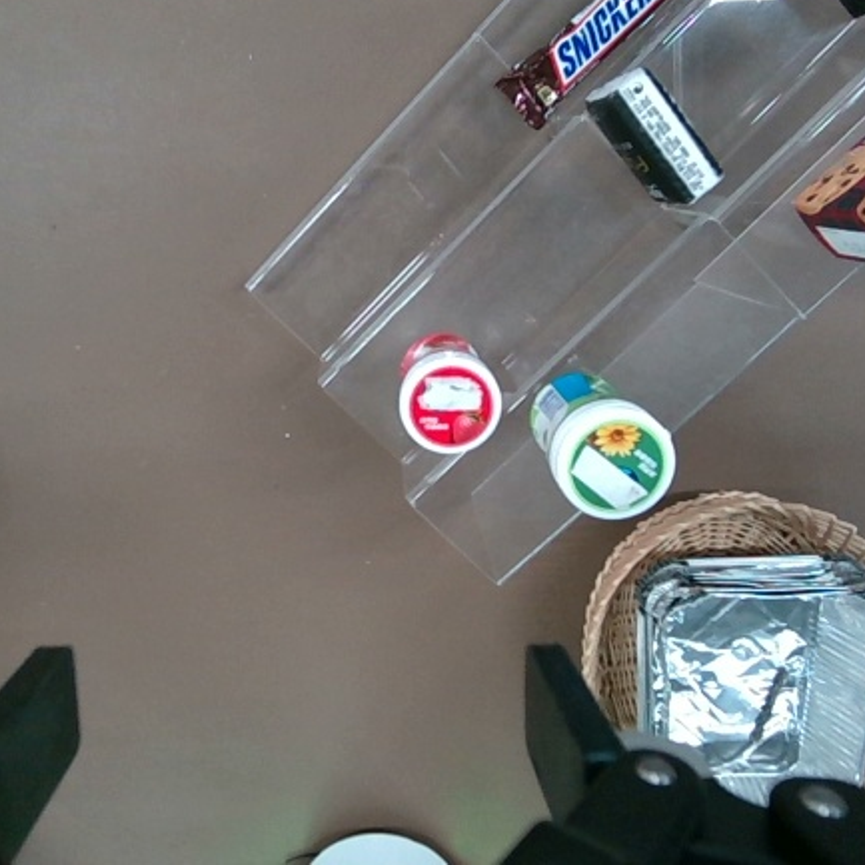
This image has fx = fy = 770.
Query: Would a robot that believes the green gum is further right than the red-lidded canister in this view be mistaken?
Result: No
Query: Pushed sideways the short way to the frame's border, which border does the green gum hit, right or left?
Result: Right
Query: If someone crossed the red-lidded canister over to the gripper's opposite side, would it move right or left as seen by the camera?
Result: Left
